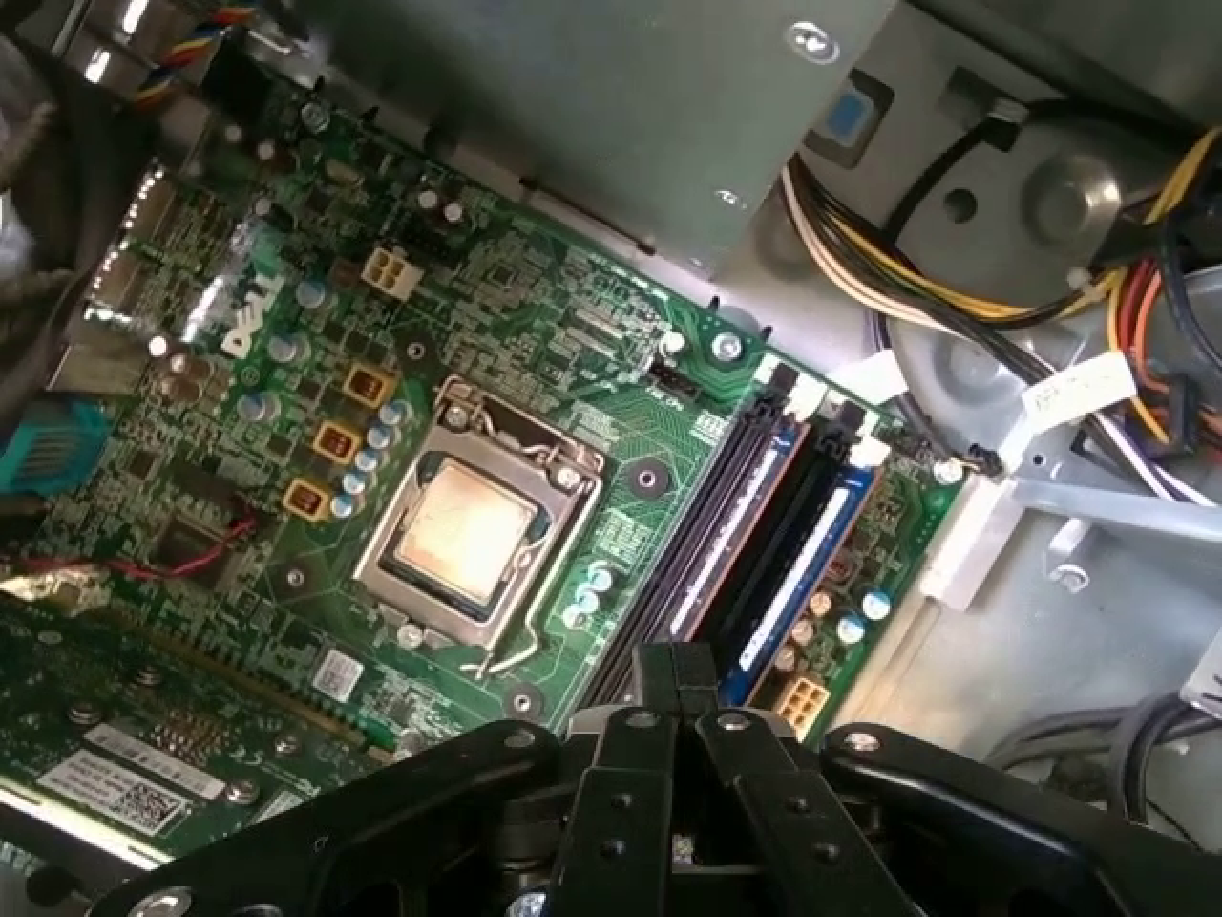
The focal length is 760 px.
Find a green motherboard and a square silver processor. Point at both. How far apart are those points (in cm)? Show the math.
Green motherboard: pixel (363, 325), depth ≈ 21.4 cm
Square silver processor: pixel (489, 511), depth ≈ 21.2 cm
Offset in the image plane ≈ 6.4 cm
Depth offset = 21.4 - 21.2 = 0.2 cm
Distance = √(offset in the image plane² + depth offset²) = √(6.4² + 0.2²) = 6.4 cm
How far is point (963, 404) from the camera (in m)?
0.23
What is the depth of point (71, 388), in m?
0.19
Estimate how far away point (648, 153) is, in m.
0.15
